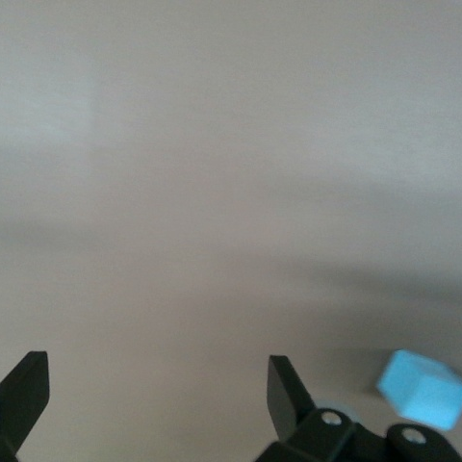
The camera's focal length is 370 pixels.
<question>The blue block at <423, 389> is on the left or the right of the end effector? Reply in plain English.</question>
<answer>Right.</answer>
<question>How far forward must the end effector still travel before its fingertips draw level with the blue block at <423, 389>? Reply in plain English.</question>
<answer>262 mm ahead.</answer>
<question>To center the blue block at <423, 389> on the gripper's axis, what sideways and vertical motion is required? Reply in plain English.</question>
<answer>It's 296 mm to the right and 144 mm down.</answer>
